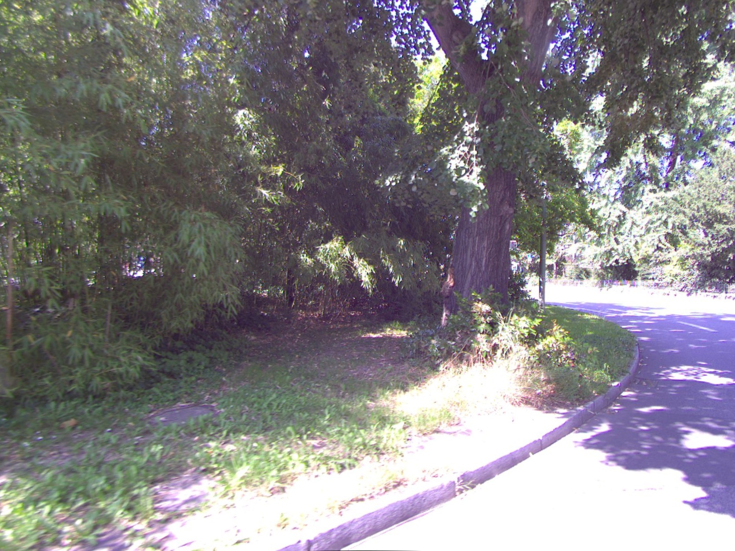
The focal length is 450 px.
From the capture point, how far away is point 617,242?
3729 cm

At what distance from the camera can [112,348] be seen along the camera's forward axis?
4.17 metres

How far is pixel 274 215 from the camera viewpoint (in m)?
10.1

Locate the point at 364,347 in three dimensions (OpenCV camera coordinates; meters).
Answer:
(-0.04, 1.08, 6.99)

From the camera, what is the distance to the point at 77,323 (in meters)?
3.91

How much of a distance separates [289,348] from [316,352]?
0.46m

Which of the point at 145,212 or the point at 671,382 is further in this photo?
the point at 671,382

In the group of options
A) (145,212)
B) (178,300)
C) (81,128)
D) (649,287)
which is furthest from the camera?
(649,287)

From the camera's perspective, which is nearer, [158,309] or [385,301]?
[158,309]

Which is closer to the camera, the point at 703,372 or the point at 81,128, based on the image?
the point at 81,128

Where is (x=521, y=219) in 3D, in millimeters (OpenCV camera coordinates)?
(5138, -1803, 15108)

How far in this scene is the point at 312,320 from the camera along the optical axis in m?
9.77

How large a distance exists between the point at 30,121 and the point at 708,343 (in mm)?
12926

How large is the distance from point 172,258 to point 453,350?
3441 millimetres

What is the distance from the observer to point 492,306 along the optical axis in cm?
609

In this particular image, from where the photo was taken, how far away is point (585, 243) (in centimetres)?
4449

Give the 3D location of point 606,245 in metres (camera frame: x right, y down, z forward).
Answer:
(20.19, -2.41, 38.37)

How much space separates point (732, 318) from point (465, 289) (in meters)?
13.8

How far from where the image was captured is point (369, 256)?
8.86m

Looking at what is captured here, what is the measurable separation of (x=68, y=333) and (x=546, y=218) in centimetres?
1602

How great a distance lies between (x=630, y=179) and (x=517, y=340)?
3725 centimetres

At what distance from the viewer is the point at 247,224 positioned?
8486 millimetres

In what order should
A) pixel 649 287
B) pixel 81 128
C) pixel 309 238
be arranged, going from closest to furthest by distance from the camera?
pixel 81 128 < pixel 309 238 < pixel 649 287
